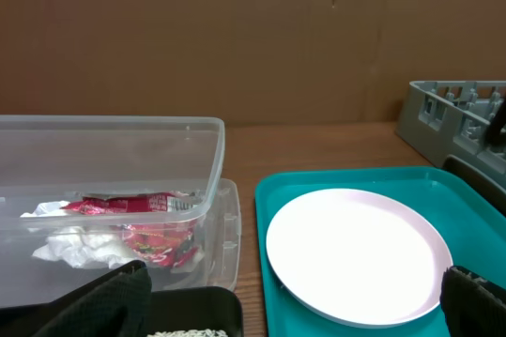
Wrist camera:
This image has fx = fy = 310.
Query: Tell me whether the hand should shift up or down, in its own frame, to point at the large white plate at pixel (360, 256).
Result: down
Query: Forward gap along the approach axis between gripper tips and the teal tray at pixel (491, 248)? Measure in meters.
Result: 0.201 meters
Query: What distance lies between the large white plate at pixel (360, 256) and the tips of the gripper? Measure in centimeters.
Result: 23.9 centimeters
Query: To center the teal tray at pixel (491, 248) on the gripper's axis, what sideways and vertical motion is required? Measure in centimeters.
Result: 22.1 centimeters right / 16.1 centimeters down
